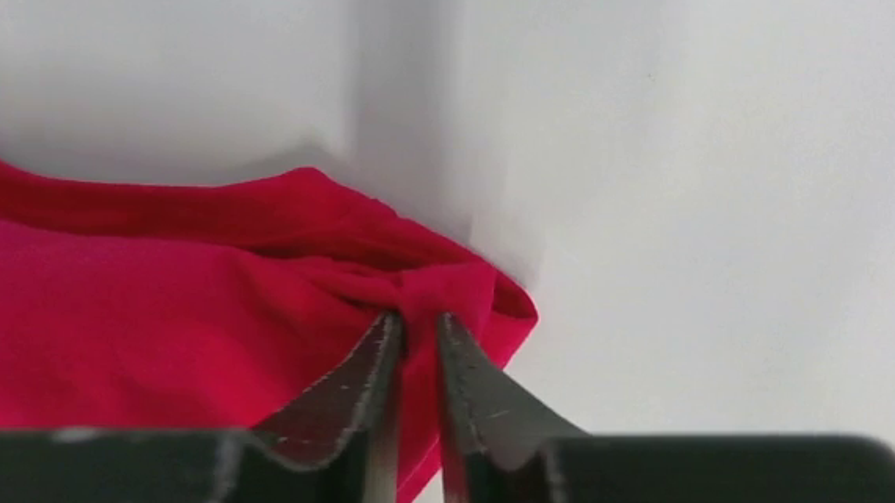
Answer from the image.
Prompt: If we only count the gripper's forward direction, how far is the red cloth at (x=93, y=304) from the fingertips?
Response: 6 mm more.

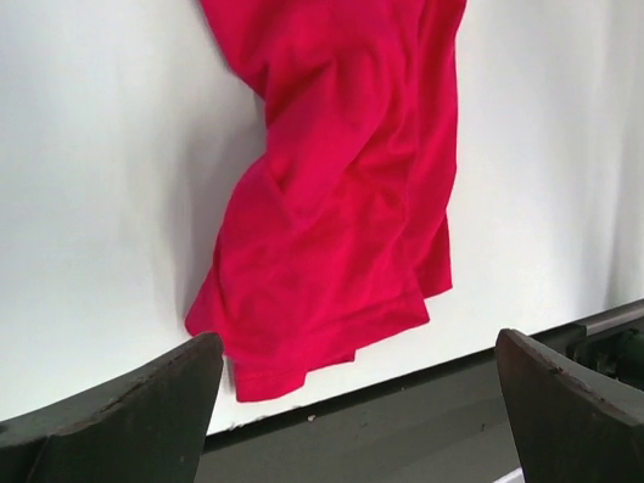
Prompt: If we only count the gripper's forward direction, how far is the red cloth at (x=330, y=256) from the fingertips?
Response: 96 mm more.

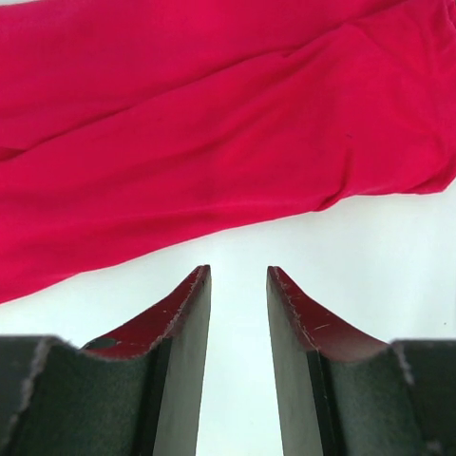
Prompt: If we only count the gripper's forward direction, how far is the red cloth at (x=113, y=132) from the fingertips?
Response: 130 mm more.

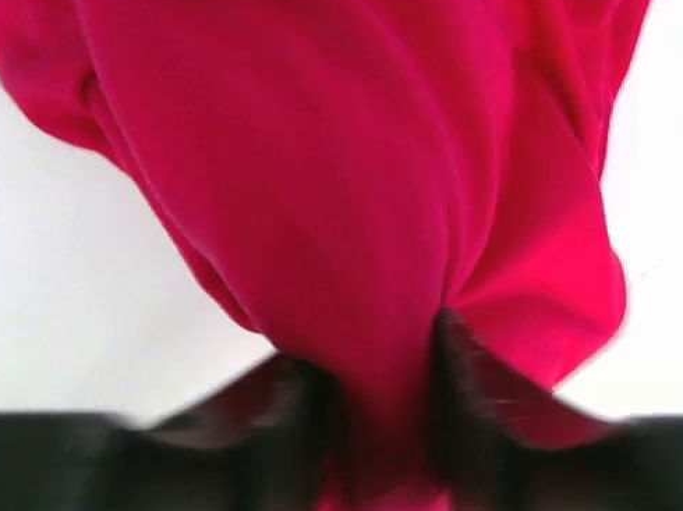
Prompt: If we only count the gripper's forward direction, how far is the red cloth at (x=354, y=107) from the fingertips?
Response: 20 mm more.

